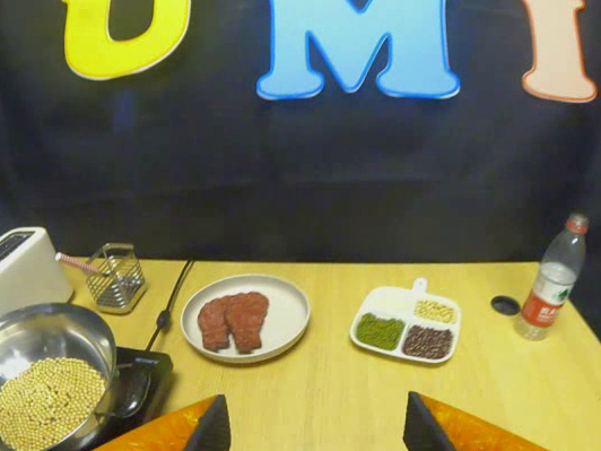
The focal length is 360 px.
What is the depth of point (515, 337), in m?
0.510
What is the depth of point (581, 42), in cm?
46.0
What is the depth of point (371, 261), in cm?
75.2
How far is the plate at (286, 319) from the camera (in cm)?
59.2
